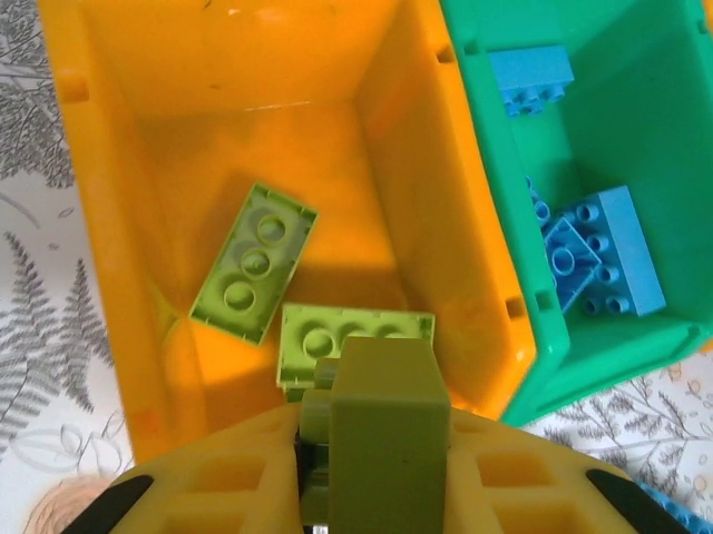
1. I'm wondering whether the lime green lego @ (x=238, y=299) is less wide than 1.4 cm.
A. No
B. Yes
A. No
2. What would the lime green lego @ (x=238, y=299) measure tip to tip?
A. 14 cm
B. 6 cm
B. 6 cm
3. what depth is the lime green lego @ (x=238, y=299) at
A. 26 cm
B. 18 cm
B. 18 cm
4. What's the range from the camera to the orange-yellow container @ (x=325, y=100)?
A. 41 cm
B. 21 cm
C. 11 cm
B. 21 cm
